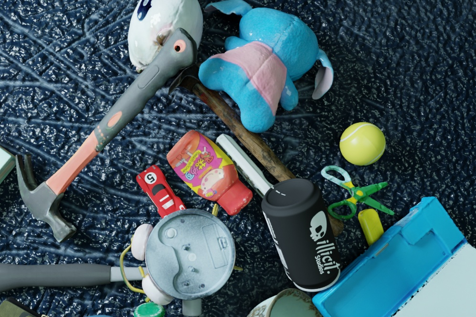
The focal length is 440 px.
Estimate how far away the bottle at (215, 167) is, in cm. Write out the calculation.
Opposite edges: (178, 141), (244, 207)
Actual size ≈ 13.7 cm
Size in pixels = sqrt((244 - 178)^2 + (207 - 141)^2) = 93 px
Distance = focal length * actual size / size in pixels = 440 * 13.7 / 93 = 64.8 cm
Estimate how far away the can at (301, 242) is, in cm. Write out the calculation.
Opposite edges: (284, 180), (321, 290)
Actual size ≈ 16.0 cm
Size in pixels = sqrt((321 - 284)^2 + (290 - 180)^2) = 116 px
Distance = focal length * actual size / size in pixels = 440 * 16.0 / 116 = 60.7 cm
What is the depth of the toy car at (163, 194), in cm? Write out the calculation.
Opposite edges: (145, 170), (174, 212)
Actual size ≈ 7.5 cm
Size in pixels = sqrt((174 - 145)^2 + (212 - 170)^2) = 51 px
Distance = focal length * actual size / size in pixels = 440 * 7.5 / 51 = 64.7 cm
